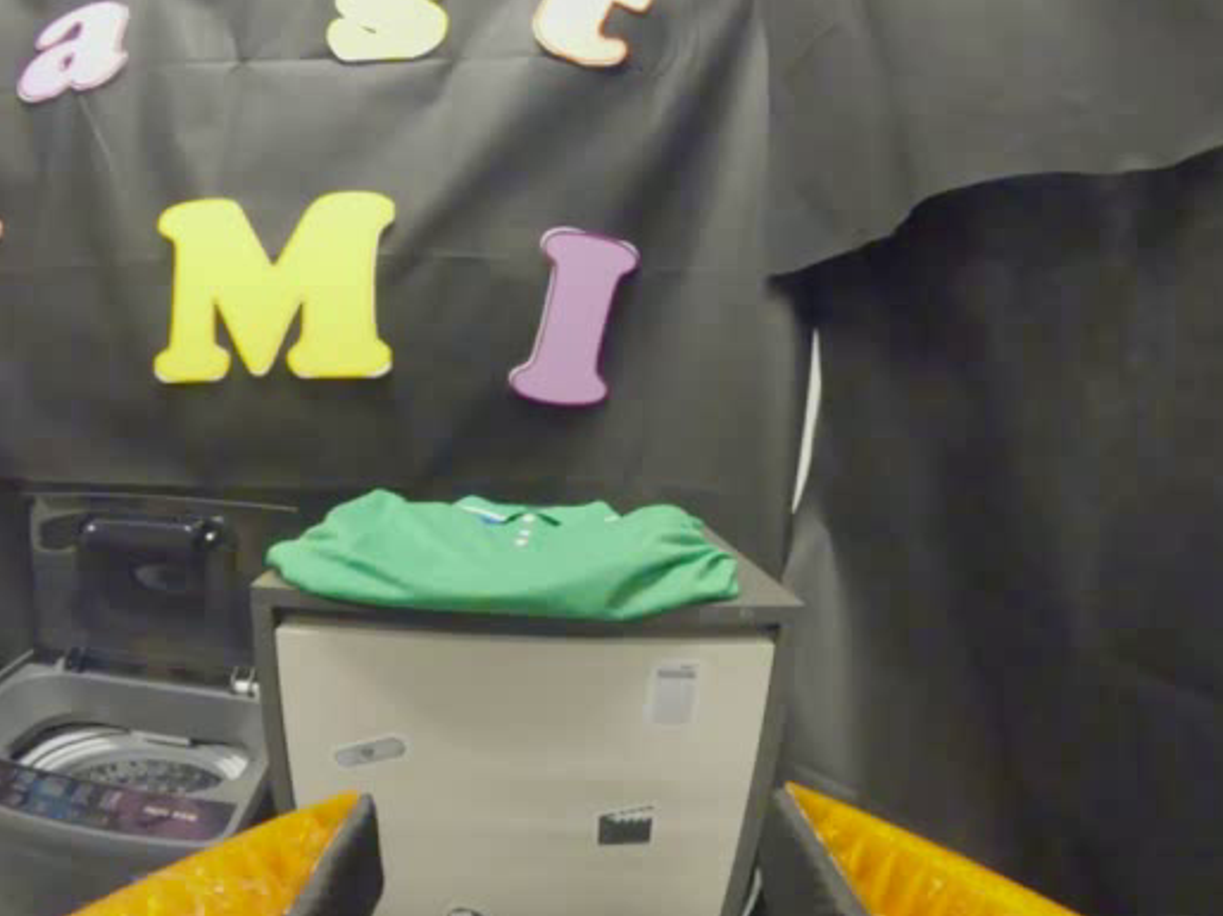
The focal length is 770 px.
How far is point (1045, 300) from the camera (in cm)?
61.8
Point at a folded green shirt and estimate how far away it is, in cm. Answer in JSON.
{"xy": [503, 557], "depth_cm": 55.9}
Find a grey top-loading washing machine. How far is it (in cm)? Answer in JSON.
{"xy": [93, 786], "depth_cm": 56.2}
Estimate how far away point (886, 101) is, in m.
0.725
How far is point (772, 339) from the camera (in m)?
1.075
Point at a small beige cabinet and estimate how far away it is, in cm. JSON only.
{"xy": [519, 852], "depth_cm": 54.8}
